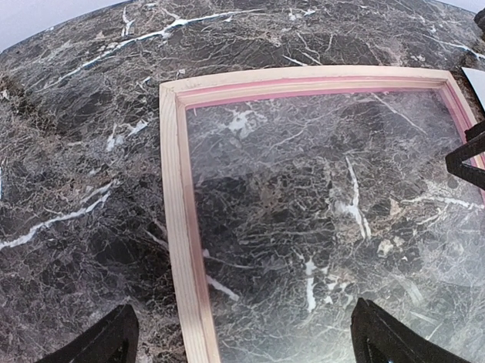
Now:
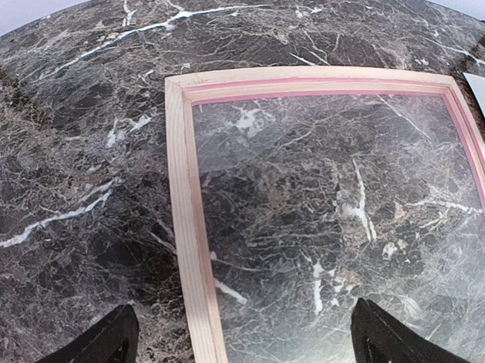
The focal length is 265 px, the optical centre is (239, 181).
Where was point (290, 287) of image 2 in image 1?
[282, 284]
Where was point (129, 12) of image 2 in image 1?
[128, 22]
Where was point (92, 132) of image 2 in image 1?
[93, 137]
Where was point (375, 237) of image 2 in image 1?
[370, 234]
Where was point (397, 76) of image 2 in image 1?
[390, 73]
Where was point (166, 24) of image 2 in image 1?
[163, 32]
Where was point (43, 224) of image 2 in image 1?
[47, 225]
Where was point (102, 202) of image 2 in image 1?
[102, 203]
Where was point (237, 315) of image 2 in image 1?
[230, 312]
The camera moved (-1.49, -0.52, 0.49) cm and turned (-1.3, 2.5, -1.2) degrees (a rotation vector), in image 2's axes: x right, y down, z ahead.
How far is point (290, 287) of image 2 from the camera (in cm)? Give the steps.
Same point in image 1: (282, 284)
Lens distortion: too large to triangulate
Estimated depth ≈ 17.8 cm
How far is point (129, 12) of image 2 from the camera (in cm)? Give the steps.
Same point in image 1: (128, 22)
Lens distortion: too large to triangulate
Estimated depth ≈ 25.6 cm
